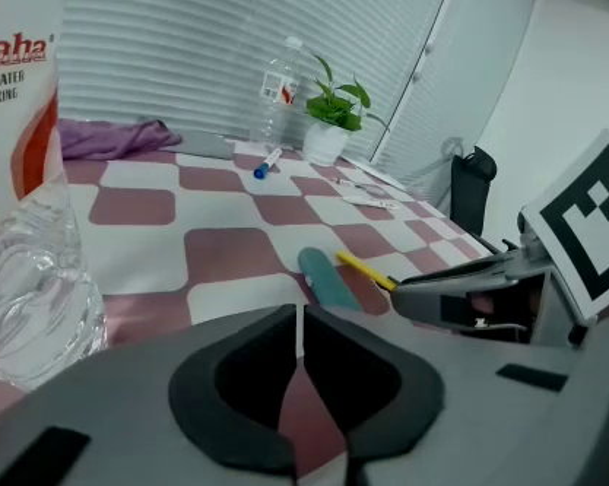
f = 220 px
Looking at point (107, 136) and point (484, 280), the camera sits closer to point (484, 280).
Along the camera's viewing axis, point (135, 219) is 17.7 cm out.
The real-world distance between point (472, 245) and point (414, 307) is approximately 40.6 cm.
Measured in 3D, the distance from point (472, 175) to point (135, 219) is 171.4 cm.
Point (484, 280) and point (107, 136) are 43.0 cm apart.
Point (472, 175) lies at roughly 122.9 cm from the camera.
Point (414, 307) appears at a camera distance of 16.4 cm.
